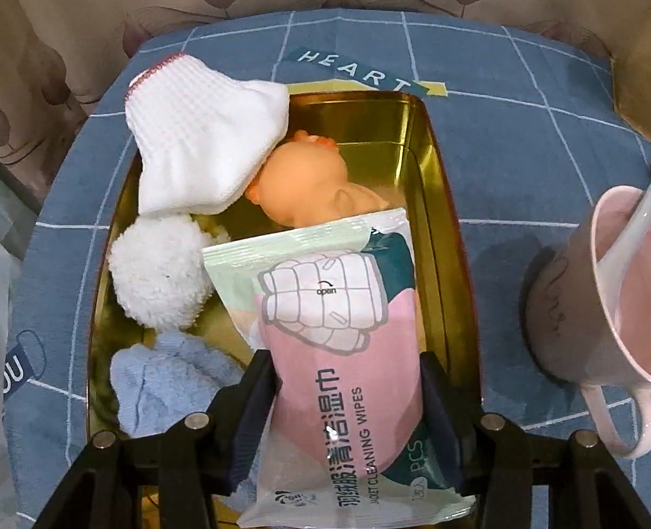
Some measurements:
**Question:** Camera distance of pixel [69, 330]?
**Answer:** ~18.3 cm

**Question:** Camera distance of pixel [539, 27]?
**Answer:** ~27.5 cm

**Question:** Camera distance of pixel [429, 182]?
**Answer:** ~16.5 cm

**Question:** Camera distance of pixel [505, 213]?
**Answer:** ~19.0 cm

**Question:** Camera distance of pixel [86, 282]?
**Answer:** ~19.6 cm

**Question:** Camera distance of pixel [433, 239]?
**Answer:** ~16.8 cm

